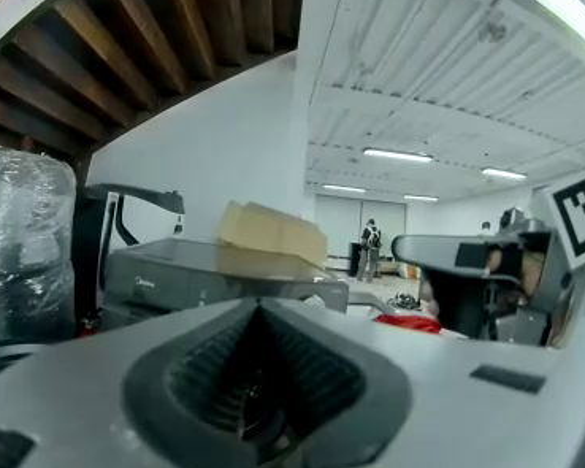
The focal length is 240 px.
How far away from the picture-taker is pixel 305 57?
1644mm

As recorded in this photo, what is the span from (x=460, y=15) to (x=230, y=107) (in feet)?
6.610

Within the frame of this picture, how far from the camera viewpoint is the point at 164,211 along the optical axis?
4.194 ft

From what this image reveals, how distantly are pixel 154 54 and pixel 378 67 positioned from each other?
211.3cm

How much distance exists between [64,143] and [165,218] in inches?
46.76

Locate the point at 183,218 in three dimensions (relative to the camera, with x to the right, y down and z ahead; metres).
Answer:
(-0.753, -0.091, 1.553)

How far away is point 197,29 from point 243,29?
1.404ft

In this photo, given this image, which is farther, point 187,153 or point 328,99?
point 328,99

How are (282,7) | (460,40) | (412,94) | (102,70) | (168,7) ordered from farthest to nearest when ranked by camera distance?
(412,94), (460,40), (282,7), (102,70), (168,7)

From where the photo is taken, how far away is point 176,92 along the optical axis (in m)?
1.550

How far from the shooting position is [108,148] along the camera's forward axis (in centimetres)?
157.7

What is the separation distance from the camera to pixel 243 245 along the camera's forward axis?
110.2cm

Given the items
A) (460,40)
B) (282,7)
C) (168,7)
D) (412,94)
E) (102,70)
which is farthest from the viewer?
(412,94)

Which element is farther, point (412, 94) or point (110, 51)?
point (412, 94)

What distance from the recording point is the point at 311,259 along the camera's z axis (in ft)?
3.867

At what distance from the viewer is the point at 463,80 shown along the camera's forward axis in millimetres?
2014

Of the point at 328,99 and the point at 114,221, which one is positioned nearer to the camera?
the point at 114,221

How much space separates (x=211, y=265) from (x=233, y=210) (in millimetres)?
680

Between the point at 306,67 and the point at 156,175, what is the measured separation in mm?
1593

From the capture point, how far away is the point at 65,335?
68.9cm

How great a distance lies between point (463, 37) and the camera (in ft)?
4.656

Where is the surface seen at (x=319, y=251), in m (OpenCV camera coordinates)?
(0.136, 0.089, 1.229)

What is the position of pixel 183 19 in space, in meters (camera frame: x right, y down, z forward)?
(-0.613, -1.219, 0.939)
